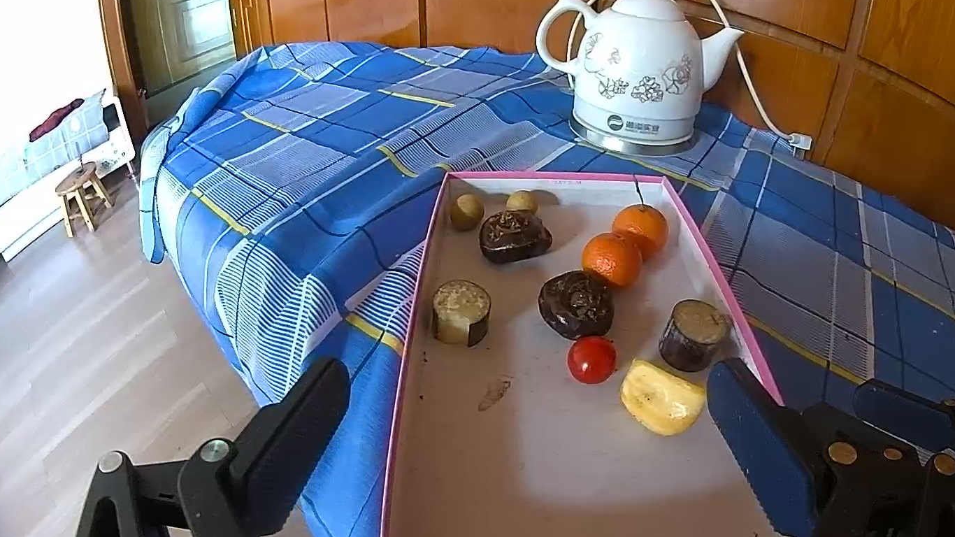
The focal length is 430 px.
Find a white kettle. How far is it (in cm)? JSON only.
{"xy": [635, 74], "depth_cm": 40.8}
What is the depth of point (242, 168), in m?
0.408
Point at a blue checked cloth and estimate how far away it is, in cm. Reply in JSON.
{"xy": [308, 135], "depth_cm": 48.1}
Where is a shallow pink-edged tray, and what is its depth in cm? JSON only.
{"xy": [530, 499], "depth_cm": 17.1}
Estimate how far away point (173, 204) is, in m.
0.388
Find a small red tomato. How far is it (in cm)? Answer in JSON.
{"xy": [591, 360], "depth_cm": 21.2}
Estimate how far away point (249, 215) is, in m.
0.342
